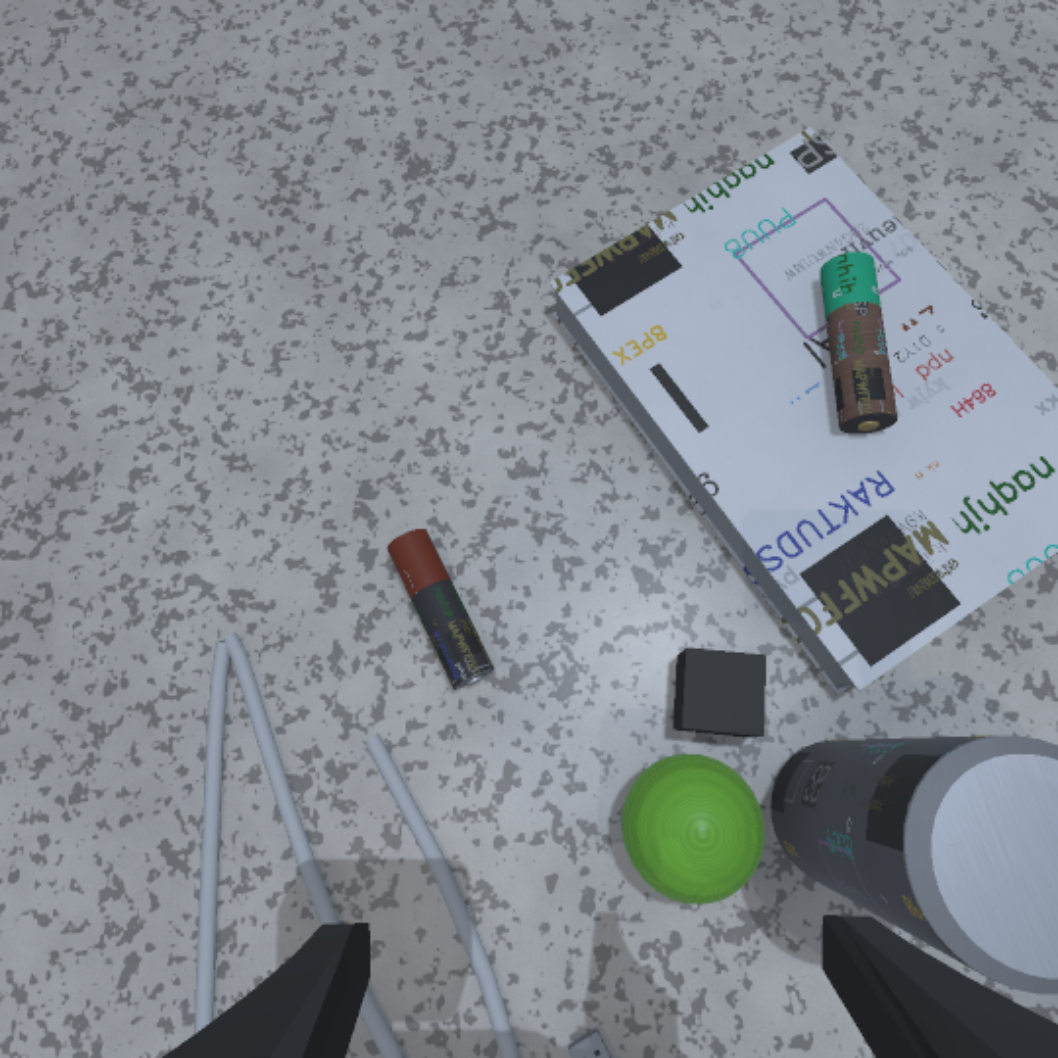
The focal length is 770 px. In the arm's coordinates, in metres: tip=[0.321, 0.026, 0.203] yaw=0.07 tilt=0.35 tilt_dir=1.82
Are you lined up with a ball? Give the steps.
Ball: pixel (692, 829)
Spot straight below the gripper: (585, 821)
Offset right in the image ≈ 0.034 m
Offset up in the image ≈ 0.002 m
Image right, in the arm's axes = (cos(yaw), sin(yaw)) = (cos(0.07), sin(0.07)) = (0.998, 0.070)
Image up, in the arm's axes = (-sin(yaw), cos(yaw)) = (-0.070, 0.998)
Move = offset right × image right + offset up × image up = 0.034 × (0.998, 0.070) + 0.002 × (-0.070, 0.998) = (0.034, 0.004) m
New position = tip + move = (0.321, 0.026) + (0.034, 0.004) = (0.355, 0.030) m
Length of the move = √(0.034² + 0.004²) = 0.034 m
Lined up (within 0.02 m)? 0.034 ≥ 0.02, so no
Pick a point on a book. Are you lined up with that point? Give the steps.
Book: pixel (767, 420)
Spot straight below the gripper: (585, 821)
Offset right in the image ≈ 0.078 m
Offset up in the image ≈ 0.154 m
Image right, in the arm's axes = (cos(yaw), sin(yaw)) = (cos(0.07), sin(0.07)) = (0.998, 0.070)
Image up, in the arm's axes = (-sin(yaw), cos(yaw)) = (-0.070, 0.998)
Move = offset right × image right + offset up × image up = 0.078 × (0.998, 0.070) + 0.154 × (-0.070, 0.998) = (0.067, 0.159) m
New position = tip + move = (0.321, 0.026) + (0.067, 0.159) = (0.388, 0.185) m
Length of the move = √(0.067² + 0.159²) = 0.173 m
Lined up (within 0.02 m)? 0.173 ≥ 0.02, so no
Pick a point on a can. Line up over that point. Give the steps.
Can: pixel (976, 851)
Spot straight below the gripper: (585, 821)
Offset right in the image ≈ 0.083 m
Offset up in the image ≈ 0.004 m
Image right, in the arm's axes = (cos(yaw), sin(yaw)) = (cos(0.07), sin(0.07)) = (0.998, 0.070)
Image up, in the arm's axes = (-sin(yaw), cos(yaw)) = (-0.070, 0.998)
Move = offset right × image right + offset up × image up = 0.083 × (0.998, 0.070) + 0.004 × (-0.070, 0.998) = (0.083, 0.010) m
New position = tip + move = (0.321, 0.026) + (0.083, 0.010) = (0.404, 0.036) m
Length of the move = √(0.083² + 0.010²) = 0.084 m
Lined up to begin with (within 0.02 m)? 0.084 ≥ 0.02, so no
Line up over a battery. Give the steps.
Battery: pixel (439, 608)
Spot straight below the gripper: (585, 821)
Offset right in the image ≈ -0.055 m
Offset up in the image ≈ 0.081 m
Image right, in the arm's axes = (cos(yaw), sin(yaw)) = (cos(0.07), sin(0.07)) = (0.998, 0.070)
Image up, in the arm's axes = (-sin(yaw), cos(yaw)) = (-0.070, 0.998)
Move = offset right × image right + offset up × image up = -0.055 × (0.998, 0.070) + 0.081 × (-0.070, 0.998) = (-0.061, 0.077) m
New position = tip + move = (0.321, 0.026) + (-0.061, 0.077) = (0.260, 0.103) m
Length of the move = √((-0.061)² + 0.077²) = 0.098 m
Lined up to begin with (within 0.02 m)? 0.098 ≥ 0.02, so no
